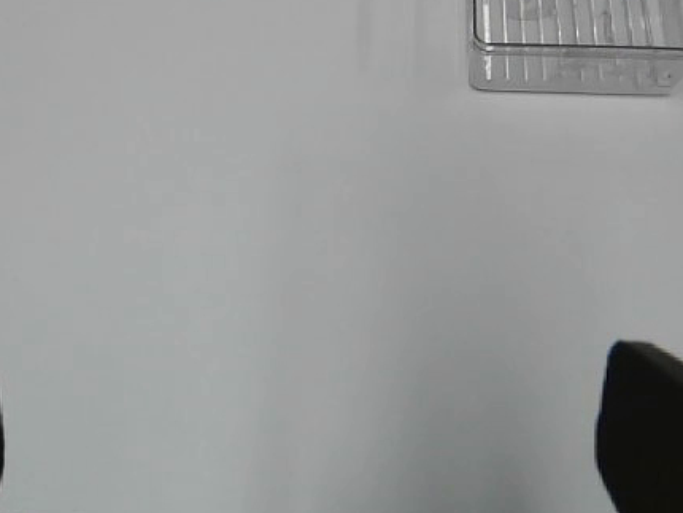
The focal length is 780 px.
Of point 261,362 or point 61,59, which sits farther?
point 61,59

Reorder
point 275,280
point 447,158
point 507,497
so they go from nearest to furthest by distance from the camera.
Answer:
point 507,497 → point 275,280 → point 447,158

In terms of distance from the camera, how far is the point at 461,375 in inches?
16.14

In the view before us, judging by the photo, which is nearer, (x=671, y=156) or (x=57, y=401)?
(x=57, y=401)

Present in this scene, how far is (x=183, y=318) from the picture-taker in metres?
0.42

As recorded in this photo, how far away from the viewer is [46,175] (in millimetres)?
453

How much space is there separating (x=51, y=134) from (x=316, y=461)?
0.25m

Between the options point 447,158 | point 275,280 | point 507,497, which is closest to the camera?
point 507,497

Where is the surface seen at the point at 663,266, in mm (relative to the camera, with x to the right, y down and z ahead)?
(172, 4, 435)

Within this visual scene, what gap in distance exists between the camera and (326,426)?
1.312 feet

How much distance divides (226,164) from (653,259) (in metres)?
0.24

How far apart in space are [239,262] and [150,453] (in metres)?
0.11

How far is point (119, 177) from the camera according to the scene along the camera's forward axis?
45.3 centimetres

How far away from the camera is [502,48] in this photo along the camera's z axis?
44.1cm

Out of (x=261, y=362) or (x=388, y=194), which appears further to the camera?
(x=388, y=194)

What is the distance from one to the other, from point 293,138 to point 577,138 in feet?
0.55

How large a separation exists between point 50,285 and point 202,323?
8.9 cm

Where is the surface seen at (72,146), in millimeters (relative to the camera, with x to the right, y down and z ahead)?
(-162, -66, 460)

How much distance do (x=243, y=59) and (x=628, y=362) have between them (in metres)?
0.41

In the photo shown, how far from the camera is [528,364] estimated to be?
0.41 m

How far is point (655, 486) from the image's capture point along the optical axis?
4.37 inches

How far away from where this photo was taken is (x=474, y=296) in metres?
0.43

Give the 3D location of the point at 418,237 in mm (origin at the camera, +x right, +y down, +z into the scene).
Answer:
(43, -11, 440)
